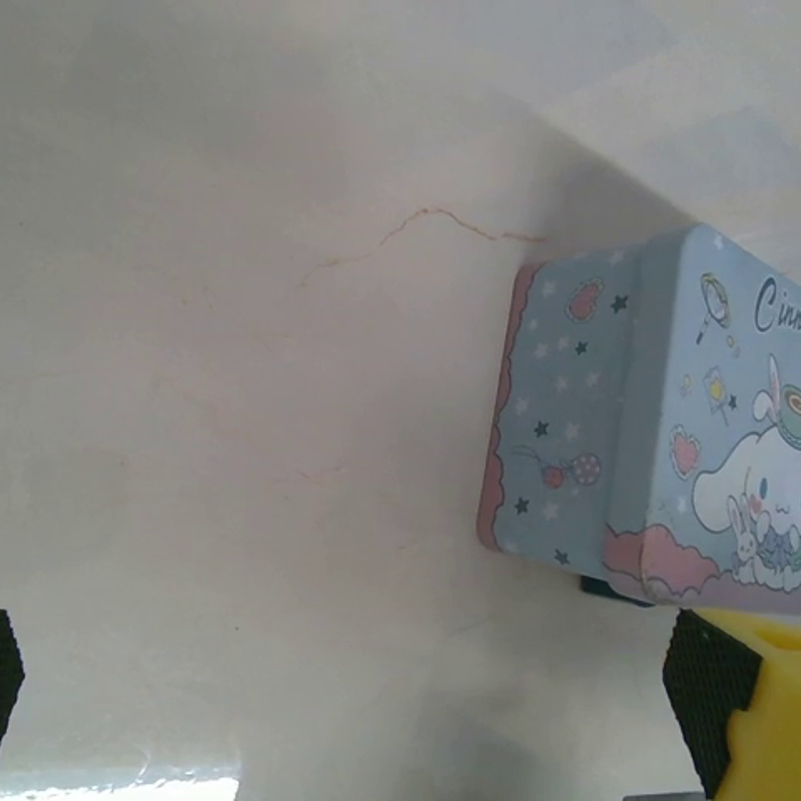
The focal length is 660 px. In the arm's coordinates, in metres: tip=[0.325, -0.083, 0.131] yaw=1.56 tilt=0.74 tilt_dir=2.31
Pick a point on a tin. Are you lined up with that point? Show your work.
Tin: at (676, 434)
Where the gripper would land if lowered straight down: (116, 532)
Offset right in the image ≈ 0.159 m
Offset up in the image ≈ 0.026 m
Image right, in the arm's axes = (cos(yaw), sin(yaw)) = (cos(1.56), sin(1.56)) = (0.011, 1.000)
Image up, in the arm's axes = (-sin(yaw), cos(yaw)) = (-1.000, 0.011)
Move = offset right × image right + offset up × image up = 0.159 × (0.011, 1.000) + 0.026 × (-1.000, 0.011) = (-0.024, 0.159) m
Target = tip + move = (0.325, -0.083) + (-0.024, 0.159) = (0.301, 0.076) m
Distance to move = √((-0.024)² + 0.159²) = 0.161 m
Lined up (within 0.02 m)? 0.161 ≥ 0.02, so no
